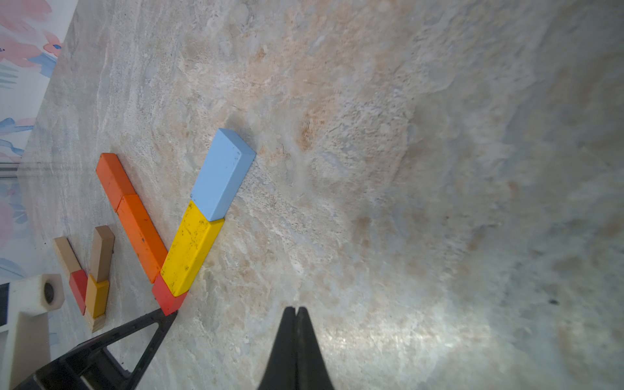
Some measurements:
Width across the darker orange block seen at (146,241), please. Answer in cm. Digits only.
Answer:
3.0
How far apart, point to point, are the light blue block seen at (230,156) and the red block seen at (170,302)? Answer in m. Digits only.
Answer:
0.153
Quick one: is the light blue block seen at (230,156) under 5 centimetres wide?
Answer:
yes
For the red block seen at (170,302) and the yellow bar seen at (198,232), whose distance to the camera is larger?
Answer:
red block
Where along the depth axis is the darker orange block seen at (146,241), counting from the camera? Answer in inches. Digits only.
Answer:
8.7
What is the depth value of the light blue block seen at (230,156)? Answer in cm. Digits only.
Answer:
15.2
